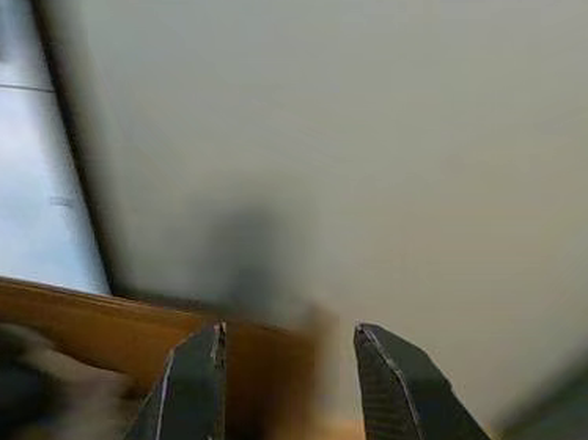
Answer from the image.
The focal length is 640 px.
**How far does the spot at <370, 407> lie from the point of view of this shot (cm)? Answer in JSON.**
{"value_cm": 10.1}

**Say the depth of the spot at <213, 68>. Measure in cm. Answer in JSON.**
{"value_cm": 30.9}

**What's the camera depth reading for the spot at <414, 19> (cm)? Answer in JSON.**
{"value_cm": 28.5}

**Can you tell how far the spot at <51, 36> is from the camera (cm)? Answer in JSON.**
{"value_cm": 29.6}

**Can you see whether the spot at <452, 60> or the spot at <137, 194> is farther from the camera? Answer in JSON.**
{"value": "spot at <137, 194>"}

